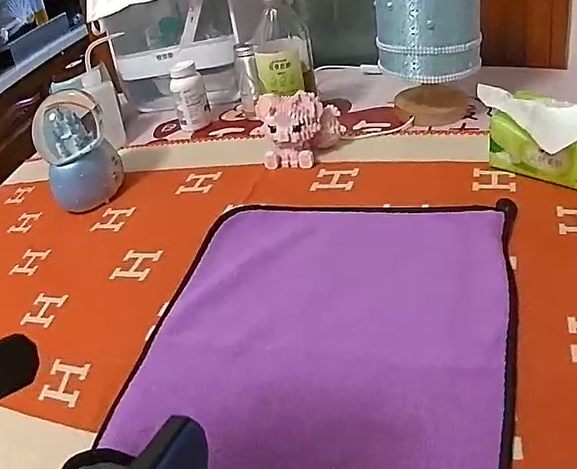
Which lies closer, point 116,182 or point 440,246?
point 440,246

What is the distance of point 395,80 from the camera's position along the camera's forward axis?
0.774 m

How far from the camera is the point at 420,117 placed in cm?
63.1

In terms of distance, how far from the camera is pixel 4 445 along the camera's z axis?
36.5cm

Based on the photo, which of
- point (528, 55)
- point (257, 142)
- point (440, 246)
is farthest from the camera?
point (528, 55)

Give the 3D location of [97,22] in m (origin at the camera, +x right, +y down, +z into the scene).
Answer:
(-0.342, -0.357, 0.780)

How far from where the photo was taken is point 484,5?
2.402 ft

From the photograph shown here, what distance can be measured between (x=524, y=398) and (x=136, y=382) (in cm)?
29.2

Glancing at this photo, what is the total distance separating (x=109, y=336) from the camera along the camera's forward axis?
441 mm

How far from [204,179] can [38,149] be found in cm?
22.4

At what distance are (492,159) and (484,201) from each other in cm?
6.5

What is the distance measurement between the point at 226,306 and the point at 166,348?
63 mm

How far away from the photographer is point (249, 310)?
1.378ft

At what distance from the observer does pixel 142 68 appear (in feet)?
2.606

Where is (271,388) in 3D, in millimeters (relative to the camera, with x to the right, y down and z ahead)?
(-14, 109, 354)

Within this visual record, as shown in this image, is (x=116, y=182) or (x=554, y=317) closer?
(x=554, y=317)

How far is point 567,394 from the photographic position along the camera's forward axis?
0.293m

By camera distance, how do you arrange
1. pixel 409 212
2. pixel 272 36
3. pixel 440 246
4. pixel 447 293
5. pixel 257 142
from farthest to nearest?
pixel 257 142 → pixel 272 36 → pixel 409 212 → pixel 440 246 → pixel 447 293

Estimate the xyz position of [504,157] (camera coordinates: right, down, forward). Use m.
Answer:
(0.225, -0.085, 0.501)

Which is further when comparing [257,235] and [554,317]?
[257,235]

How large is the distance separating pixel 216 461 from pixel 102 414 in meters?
0.116

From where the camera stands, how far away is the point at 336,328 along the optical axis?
0.384m

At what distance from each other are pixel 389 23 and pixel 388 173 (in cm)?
19.0
